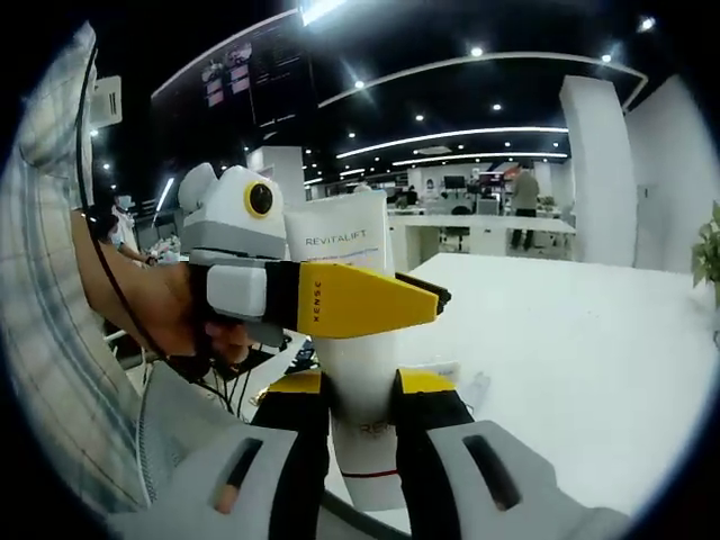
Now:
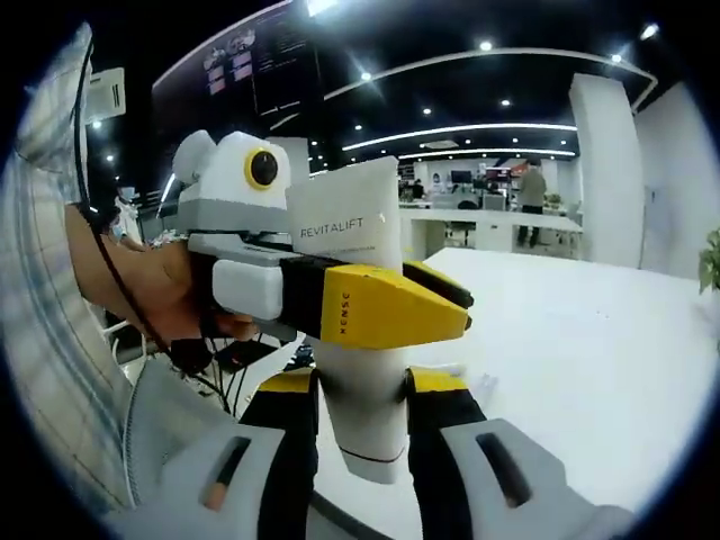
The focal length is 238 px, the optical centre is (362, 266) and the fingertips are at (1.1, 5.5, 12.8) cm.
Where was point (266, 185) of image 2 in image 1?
[263, 213]
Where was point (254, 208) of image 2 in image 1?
[253, 233]
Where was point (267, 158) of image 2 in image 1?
[263, 189]
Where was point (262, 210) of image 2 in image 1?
[260, 236]
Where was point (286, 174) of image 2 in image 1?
[280, 203]
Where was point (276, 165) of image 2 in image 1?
[271, 196]
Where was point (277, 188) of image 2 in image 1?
[273, 216]
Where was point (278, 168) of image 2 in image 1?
[273, 198]
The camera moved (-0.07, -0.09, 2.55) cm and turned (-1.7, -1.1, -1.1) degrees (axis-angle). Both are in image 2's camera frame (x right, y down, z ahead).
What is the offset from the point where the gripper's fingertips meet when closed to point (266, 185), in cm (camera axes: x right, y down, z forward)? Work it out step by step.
Match in image 1: (263, 213)
Lens distortion: too large to triangulate
Depth ≈ 13.7 cm
Right of the camera ≈ -6.2 cm
Down from the camera ≈ -5.2 cm
From the fingertips = (right, down, depth) − fingertips = (-6.2, -5.2, 13.7) − (1.1, 5.5, 12.8) = (-7.3, -10.7, 0.9) cm
Between the fingers? no
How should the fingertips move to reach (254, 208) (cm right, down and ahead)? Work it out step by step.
Match in image 1: (253, 233)
Lens distortion: too large to triangulate
Depth ≈ 13.3 cm
Right of the camera ≈ -6.7 cm
Down from the camera ≈ -3.5 cm
From the fingertips = (right, down, depth) − fingertips = (-6.7, -3.5, 13.3) − (1.1, 5.5, 12.8) = (-7.8, -9.0, 0.5) cm
Between the fingers? no
